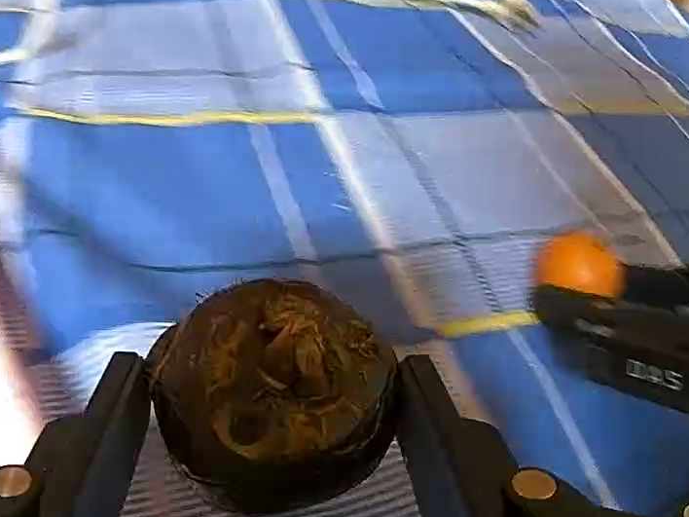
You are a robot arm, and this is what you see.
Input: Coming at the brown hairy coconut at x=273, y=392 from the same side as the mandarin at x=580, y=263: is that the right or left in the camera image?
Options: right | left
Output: right
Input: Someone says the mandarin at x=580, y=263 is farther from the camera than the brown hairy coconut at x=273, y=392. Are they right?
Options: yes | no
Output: yes
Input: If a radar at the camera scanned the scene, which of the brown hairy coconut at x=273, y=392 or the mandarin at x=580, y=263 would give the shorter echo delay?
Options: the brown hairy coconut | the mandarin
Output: the brown hairy coconut
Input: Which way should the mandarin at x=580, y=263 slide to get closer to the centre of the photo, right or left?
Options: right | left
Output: left
